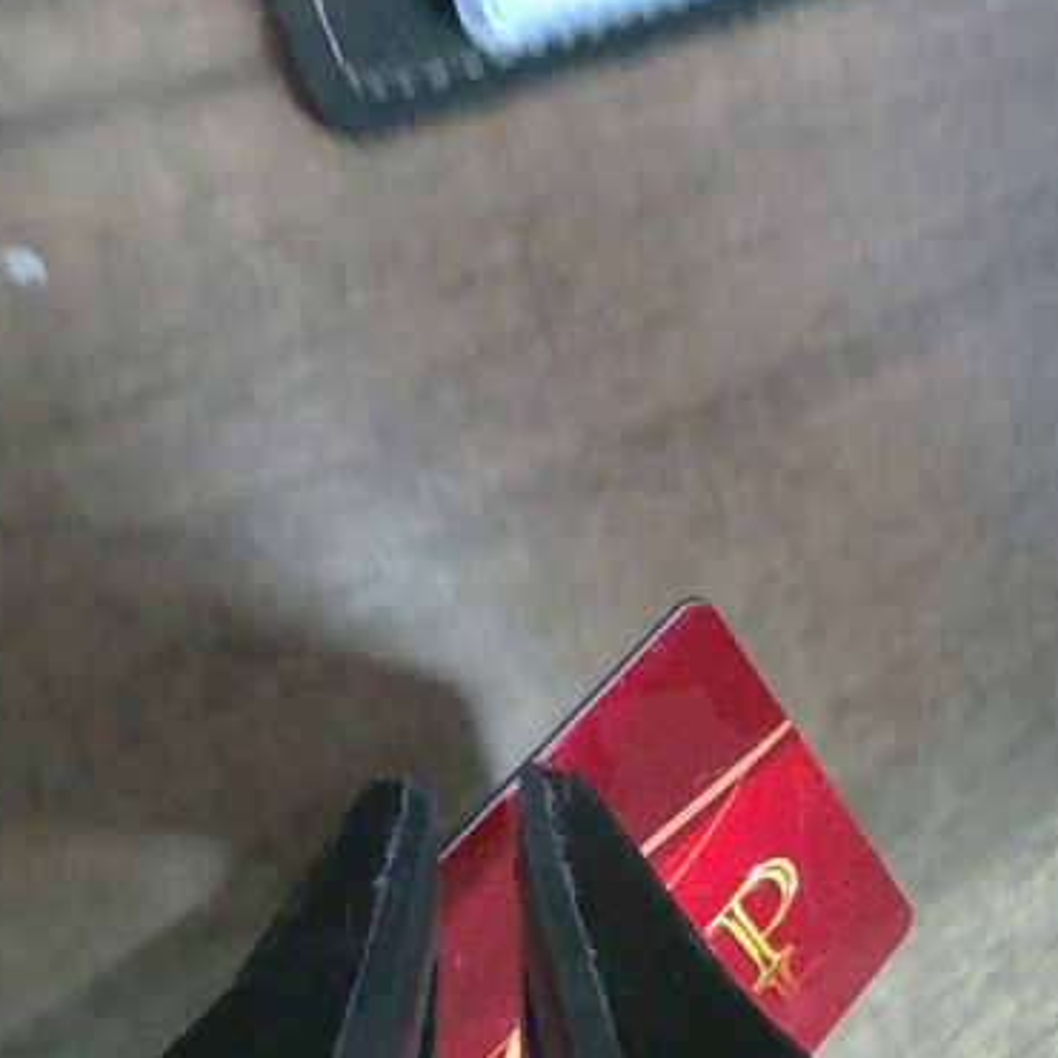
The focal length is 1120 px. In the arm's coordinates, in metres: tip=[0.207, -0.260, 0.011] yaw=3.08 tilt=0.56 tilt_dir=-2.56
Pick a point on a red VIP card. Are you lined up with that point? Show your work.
Red VIP card: at (684, 744)
Spot straight below the gripper: (455, 819)
Gap right in the image ≈ 0.025 m
Gap up in the image ≈ 0.002 m
Image right, in the arm's axes = (cos(yaw), sin(yaw)) = (cos(3.08), sin(3.08)) = (-0.998, 0.062)
Image up, in the arm's axes = (-sin(yaw), cos(yaw)) = (-0.062, -0.998)
Move = gap right × image right + gap up × image up = 0.025 × (-0.998, 0.062) + 0.002 × (-0.062, -0.998) = (-0.025, 0.000) m
Goal = tip + move = (0.207, -0.260) + (-0.025, 0.000) = (0.182, -0.260) m
Length of the move = √((-0.025)² + 0.000²) = 0.025 m
Lined up (within 0.02 m)? 0.025 ≥ 0.02, so no
